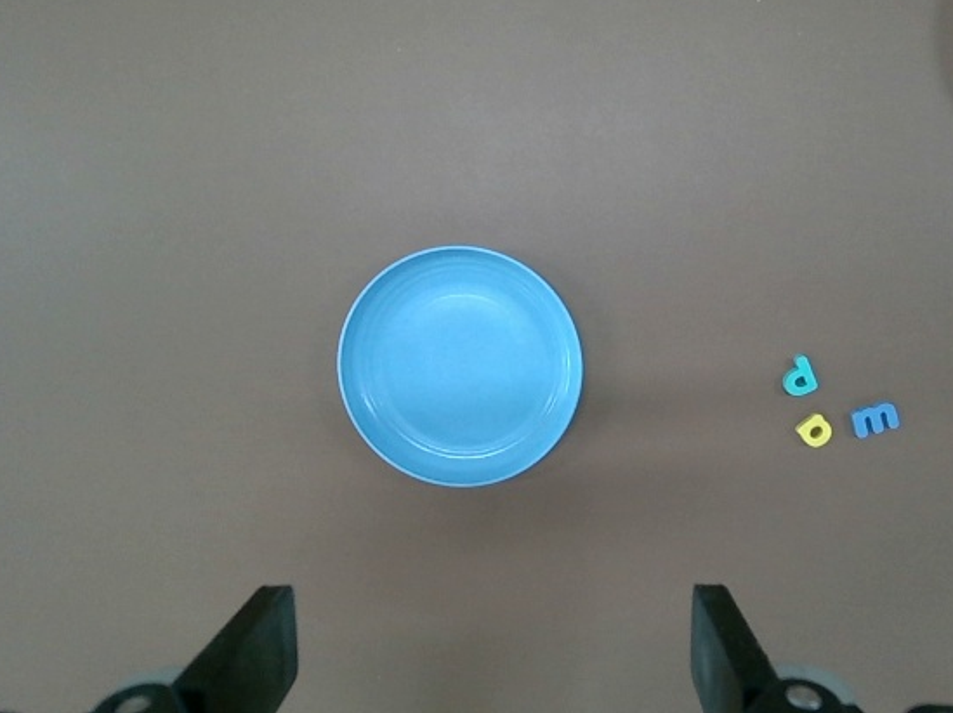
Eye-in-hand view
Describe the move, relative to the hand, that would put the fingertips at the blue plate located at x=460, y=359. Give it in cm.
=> left 5.5, up 1.6, forward 39.9
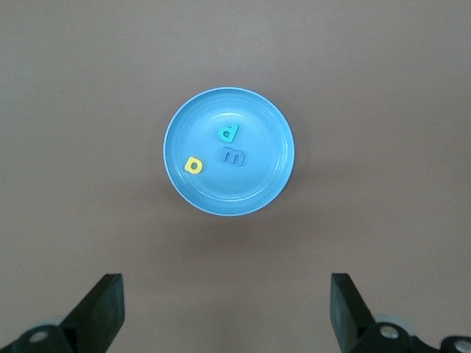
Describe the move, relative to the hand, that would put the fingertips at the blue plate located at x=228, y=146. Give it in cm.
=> left 2.5, up 3.1, forward 38.9
